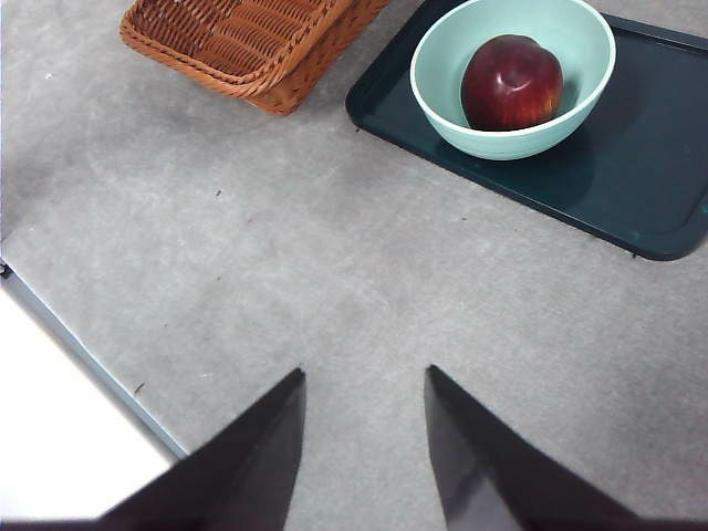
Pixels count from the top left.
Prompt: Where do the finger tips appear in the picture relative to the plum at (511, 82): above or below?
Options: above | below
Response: below

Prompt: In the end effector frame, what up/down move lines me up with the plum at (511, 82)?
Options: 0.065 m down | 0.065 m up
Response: 0.065 m up

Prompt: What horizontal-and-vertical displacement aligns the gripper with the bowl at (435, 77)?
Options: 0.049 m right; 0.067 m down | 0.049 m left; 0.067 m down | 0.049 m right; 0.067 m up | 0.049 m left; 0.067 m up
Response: 0.049 m right; 0.067 m up

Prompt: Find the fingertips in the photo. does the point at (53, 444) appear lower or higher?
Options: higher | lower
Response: lower

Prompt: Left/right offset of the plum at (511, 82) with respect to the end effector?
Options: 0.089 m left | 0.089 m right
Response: 0.089 m right

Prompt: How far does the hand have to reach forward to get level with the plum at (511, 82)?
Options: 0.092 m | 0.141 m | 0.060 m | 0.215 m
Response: 0.215 m

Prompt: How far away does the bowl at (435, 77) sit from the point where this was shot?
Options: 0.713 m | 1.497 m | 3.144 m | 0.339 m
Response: 0.339 m

